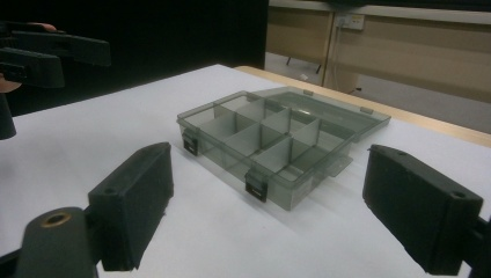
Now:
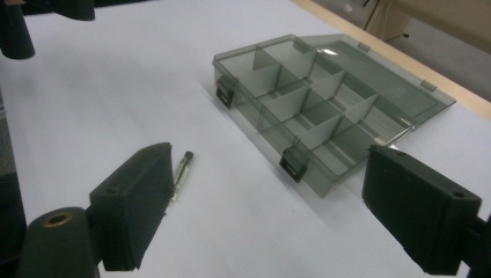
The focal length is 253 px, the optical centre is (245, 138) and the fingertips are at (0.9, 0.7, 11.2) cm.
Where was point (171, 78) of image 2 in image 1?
[142, 142]
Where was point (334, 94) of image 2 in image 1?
[287, 130]
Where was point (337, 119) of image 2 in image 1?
[288, 143]
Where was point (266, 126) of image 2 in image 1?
[231, 163]
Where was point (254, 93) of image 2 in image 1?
[214, 136]
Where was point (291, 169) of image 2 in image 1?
[255, 192]
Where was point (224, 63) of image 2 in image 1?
[187, 119]
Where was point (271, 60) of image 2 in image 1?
[227, 111]
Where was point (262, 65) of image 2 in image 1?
[219, 115]
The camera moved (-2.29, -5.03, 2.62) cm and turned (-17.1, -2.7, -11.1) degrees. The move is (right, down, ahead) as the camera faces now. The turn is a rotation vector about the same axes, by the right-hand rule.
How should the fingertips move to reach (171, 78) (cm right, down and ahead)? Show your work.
In image 1: (142, 142)
Lens distortion: small
Corrected for the turn = (142, 142) rotated by (17.1, 2.7, 11.1) degrees = (159, 46)
Parallax in y = 46 − 78 = -32 px
Pixels from centre = 46 − 138 = -92 px
Depth = (focal length × move down − pixels from centre × move ahead) / parallax = (253 × (-5.03) − (-92) × 2.62) / (-32) = (-1272.59 − (-241.04)) / (-32) = -1031.55 / (-32) = 32.2 cm
Right of the camera ≈ -9.4 cm
Down from the camera ≈ -7.8 cm
From the fingertips = (right, down, depth) − fingertips = (-9.4, -7.8, 32.2) − (0.9, 0.7, 11.2) = (-10.3, -8.5, 21.0) cm
Between the fingers? no
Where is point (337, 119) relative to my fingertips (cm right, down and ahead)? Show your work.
In image 1: (288, 143)
Lens distortion: small
Corrected for the turn = (288, 143) rotated by (17.1, 2.7, 11.1) degrees = (308, 76)
Parallax in y = 76 − 119 = -43 px
Pixels from centre = 76 − 138 = -62 px
Depth = (focal length × move down − pixels from centre × move ahead) / parallax = (253 × (-5.03) − (-62) × 2.62) / (-43) = (-1272.59 − (-162.44)) / (-43) = -1110.15 / (-43) = 25.8 cm
Right of the camera = (x − centre x) × depth / focal length = (337 − 245) × 25.8 / 253 = 9.4 cm
Down from the camera = (y − centre y) × depth / focal length = (119 − 138) × 25.8 / 253 = -1.9 cm
From the fingertips = (right, down, depth) − fingertips = (9.4, -1.9, 25.8) − (0.9, 0.7, 11.2) = (8.5, -2.6, 14.6) cm
Between the fingers? no
